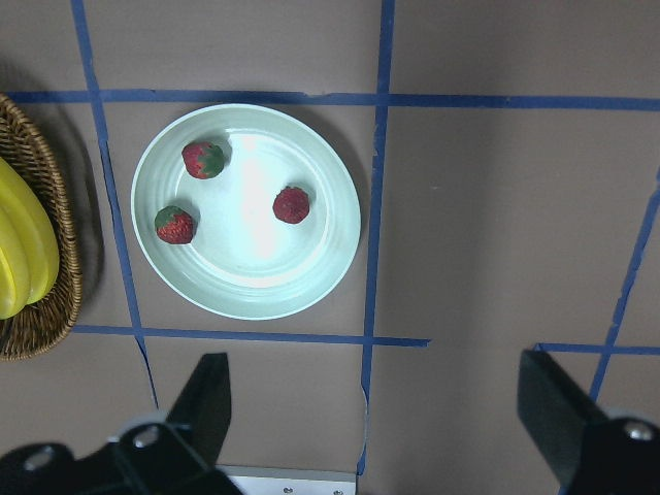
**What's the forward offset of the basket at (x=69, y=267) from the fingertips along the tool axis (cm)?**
Estimated 26 centimetres.

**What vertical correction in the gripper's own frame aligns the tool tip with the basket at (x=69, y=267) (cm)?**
Shift 4 centimetres down.

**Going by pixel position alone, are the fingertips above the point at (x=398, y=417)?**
Yes.

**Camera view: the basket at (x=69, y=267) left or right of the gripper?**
Left, that's it.

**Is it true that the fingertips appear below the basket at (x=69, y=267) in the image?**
Yes.

